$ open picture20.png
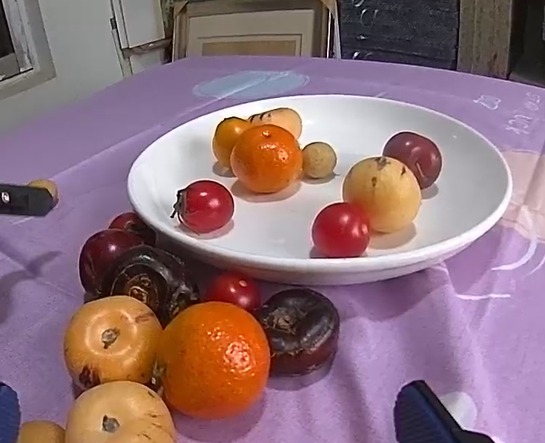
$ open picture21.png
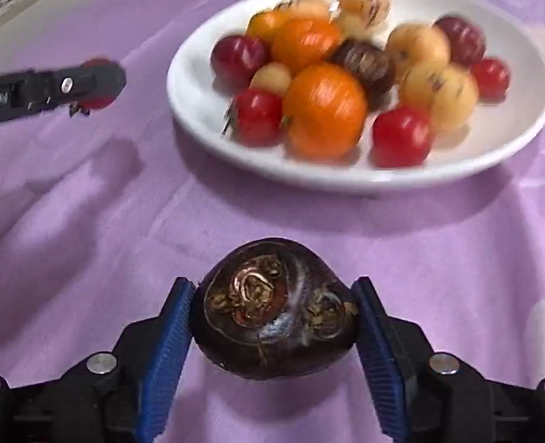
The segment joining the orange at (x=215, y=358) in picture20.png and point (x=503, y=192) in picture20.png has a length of 7.7 inches.
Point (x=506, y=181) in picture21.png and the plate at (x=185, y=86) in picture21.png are 8.0 inches apart.
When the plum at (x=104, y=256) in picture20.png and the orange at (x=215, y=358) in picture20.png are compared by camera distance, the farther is the plum.
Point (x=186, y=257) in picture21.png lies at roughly 7.7 inches from the camera.
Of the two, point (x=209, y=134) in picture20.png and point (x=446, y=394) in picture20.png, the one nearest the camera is point (x=446, y=394) in picture20.png.
